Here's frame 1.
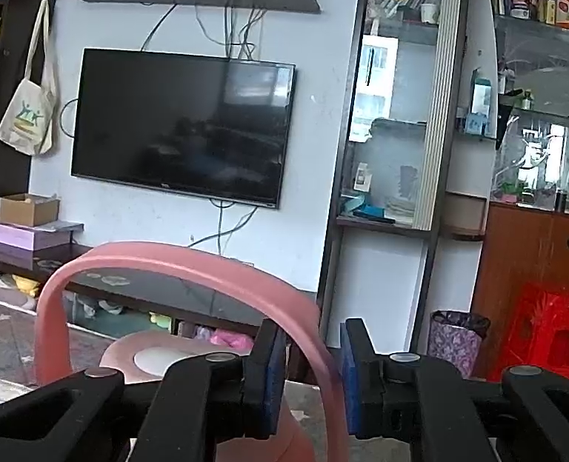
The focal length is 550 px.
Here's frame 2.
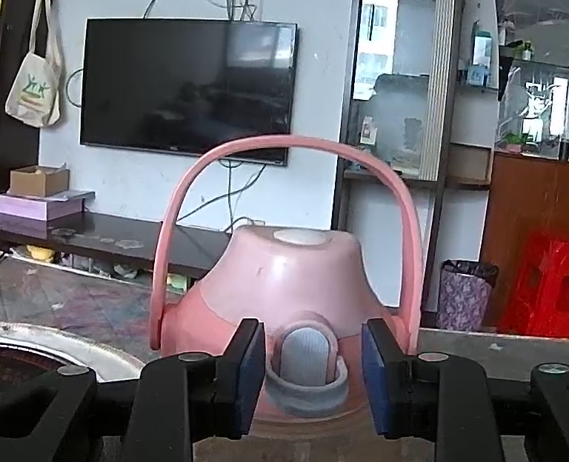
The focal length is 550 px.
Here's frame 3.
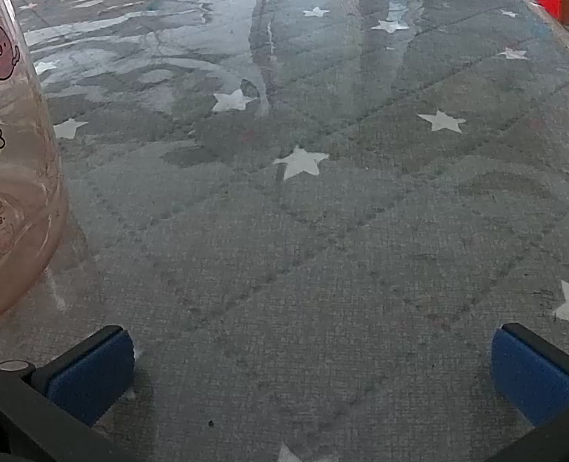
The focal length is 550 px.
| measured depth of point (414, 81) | 0.30 m |
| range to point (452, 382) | 0.15 m |
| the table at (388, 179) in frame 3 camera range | 0.23 m |
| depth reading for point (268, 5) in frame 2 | 2.40 m |
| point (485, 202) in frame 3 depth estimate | 0.21 m |
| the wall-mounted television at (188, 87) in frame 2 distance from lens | 2.50 m |
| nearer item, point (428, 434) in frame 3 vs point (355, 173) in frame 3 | point (428, 434) in frame 3 |
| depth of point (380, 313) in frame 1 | 2.39 m |
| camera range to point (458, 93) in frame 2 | 2.17 m |
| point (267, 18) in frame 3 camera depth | 0.39 m |
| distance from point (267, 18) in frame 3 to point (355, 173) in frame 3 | 0.21 m |
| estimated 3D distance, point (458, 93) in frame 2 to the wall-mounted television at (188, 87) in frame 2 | 1.22 m |
